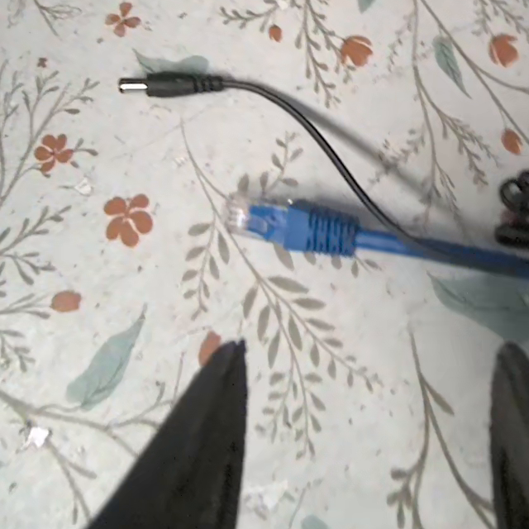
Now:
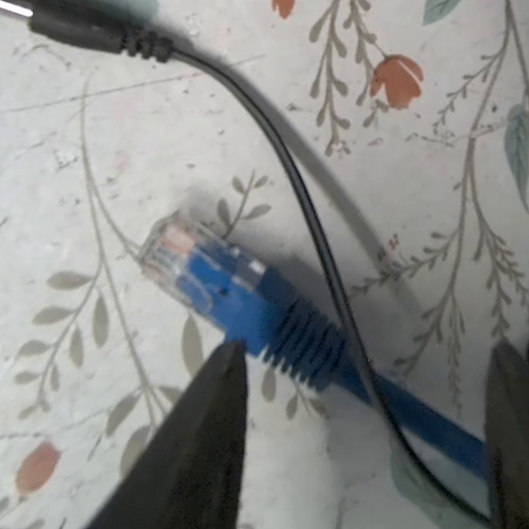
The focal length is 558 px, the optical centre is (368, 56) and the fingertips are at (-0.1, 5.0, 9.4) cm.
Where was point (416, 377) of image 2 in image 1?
[431, 226]
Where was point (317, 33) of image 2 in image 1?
[300, 42]
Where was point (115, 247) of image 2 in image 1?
[220, 201]
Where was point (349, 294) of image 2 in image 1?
[365, 187]
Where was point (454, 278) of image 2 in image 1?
[434, 154]
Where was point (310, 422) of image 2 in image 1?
[370, 276]
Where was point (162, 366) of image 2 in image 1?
[266, 265]
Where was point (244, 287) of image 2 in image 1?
[286, 210]
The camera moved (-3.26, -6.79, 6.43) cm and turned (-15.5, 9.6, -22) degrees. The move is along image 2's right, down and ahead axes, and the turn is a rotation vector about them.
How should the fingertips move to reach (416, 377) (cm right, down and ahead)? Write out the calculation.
Same point in image 1: (431, 226)
Lens distortion: small
Corrected for the turn = (431, 226) rotated by (15.5, -9.6, 22) degrees = (301, 67)
Shift in y = 67 - 377 = -310 px
Pixels from centre = 67 - 56 = 11 px
Depth = (focal length * move down - pixels from centre * move ahead) / shift = (558 * (-6.79) - 11 * 6.43) / (-310) = (-3788.82 - 70.73) / (-310) = -3859.55 / (-310) = 12.5 cm
Right of the camera ≈ 1.1 cm
Down from the camera ≈ 6.7 cm
Offset = (right, down, depth) - fingertips = (1.1, 6.7, 12.5) - (-0.1, 5.0, 9.4) = (1.2, 1.7, 3.1) cm
Would the fingertips close on that exact spot? no
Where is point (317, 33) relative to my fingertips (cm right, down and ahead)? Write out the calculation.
Same point in image 1: (300, 42)
Lens distortion: small
Corrected for the turn = (300, 42) rotated by (15.5, -9.6, 22) degrees = (240, -160)
Shift in y = -160 - 33 = -193 px
Pixels from centre = -160 - 56 = -216 px
Depth = (focal length * move down - pixels from centre * move ahead) / shift = (558 * (-6.79) - (-216) * 6.43) / (-193) = (-3788.82 - (-1388.88)) / (-193) = -2399.94 / (-193) = 12.4 cm
Right of the camera = (x - centre x) * depth / focal length = (317 - 368) * 12.4 / 558 = -1.1 cm
Down from the camera = (y - centre y) * depth / focal length = (33 - 56) * 12.4 / 558 = -0.5 cm
Offset = (right, down, depth) - fingertips = (-1.1, -0.5, 12.4) - (-0.1, 5.0, 9.4) = (-1.0, -5.5, 3.0) cm
Would the fingertips close on that exact spot? no
